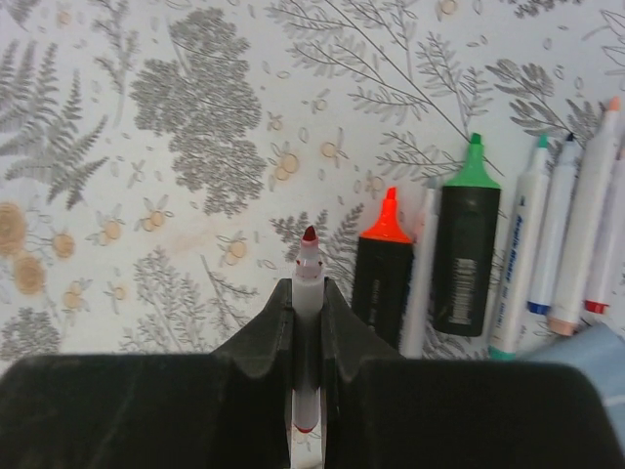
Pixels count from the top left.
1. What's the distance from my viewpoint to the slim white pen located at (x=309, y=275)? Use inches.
4.4 in
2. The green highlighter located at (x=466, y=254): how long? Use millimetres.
99 mm
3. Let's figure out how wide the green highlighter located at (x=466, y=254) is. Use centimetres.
2.6 cm
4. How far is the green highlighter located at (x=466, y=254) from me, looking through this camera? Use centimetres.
18.3 cm
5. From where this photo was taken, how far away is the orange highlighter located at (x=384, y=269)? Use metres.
0.193 m
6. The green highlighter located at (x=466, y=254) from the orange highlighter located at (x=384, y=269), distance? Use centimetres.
4.0 cm
